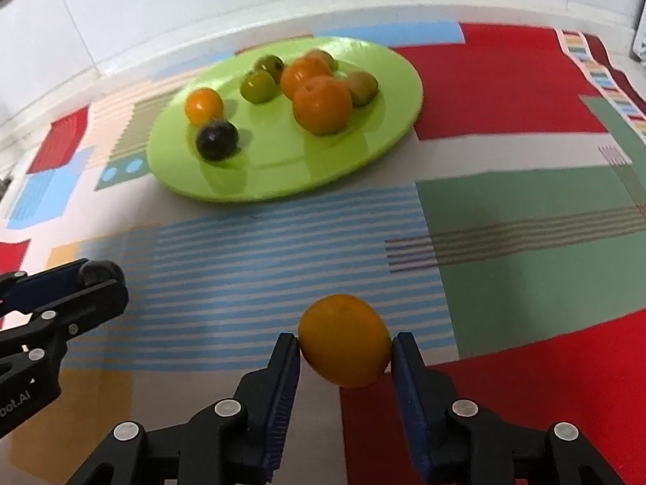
Answer down or up: on screen, which way is the patchwork cloth at column 557, row 256 from the dark fruit at column 219, row 137? Return JSON.
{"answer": "down"}
Taking the dark fruit at column 219, row 137 as reference, does the patchwork cloth at column 557, row 256 lie to the right or left of it in the picture? Return JSON.
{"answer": "right"}
For the patchwork cloth at column 557, row 256 to end up at the orange at column 344, row 338, does it shift right or left? Return JSON.
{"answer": "left"}
The patchwork cloth at column 557, row 256 is the goal: which vertical direction on screen gets the orange at column 344, row 338 there? Return JSON.
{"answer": "up"}
Is the width of the orange at column 344, row 338 shorter than 6 cm? Return JSON.
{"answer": true}
would the dark fruit at column 219, row 137 travel farther from the camera or closer to it on its way to the orange at column 344, row 338? Return JSON.
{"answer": "closer"}
Camera-relative depth: does the orange at column 344, row 338 move closer or farther to get to the patchwork cloth at column 557, row 256? Return JSON.
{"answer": "farther"}
